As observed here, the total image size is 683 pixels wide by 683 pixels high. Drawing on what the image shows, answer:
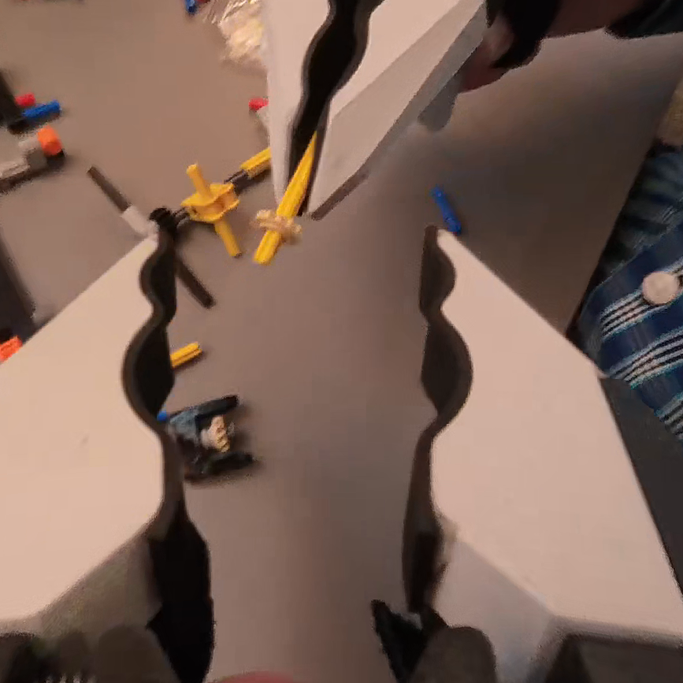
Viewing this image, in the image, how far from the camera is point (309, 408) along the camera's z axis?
0.236 meters

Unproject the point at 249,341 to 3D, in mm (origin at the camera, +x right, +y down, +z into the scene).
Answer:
(-36, -1, 241)

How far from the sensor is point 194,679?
0.644 feet

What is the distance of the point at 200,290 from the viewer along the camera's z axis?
240 mm

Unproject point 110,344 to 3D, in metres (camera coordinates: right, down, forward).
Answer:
(-0.036, 0.000, 0.096)

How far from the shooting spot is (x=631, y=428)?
8.6 centimetres

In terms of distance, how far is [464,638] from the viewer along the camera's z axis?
0.062 metres

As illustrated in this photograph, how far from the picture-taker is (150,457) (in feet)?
0.256

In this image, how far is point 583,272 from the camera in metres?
0.282

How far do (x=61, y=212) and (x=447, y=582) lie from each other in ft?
0.752

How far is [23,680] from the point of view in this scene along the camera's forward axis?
0.060 metres

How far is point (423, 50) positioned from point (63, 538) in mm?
130

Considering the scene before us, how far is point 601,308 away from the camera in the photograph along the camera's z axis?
24.8cm

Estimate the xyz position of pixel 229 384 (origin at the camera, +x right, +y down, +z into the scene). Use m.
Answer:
(-0.042, 0.015, 0.234)
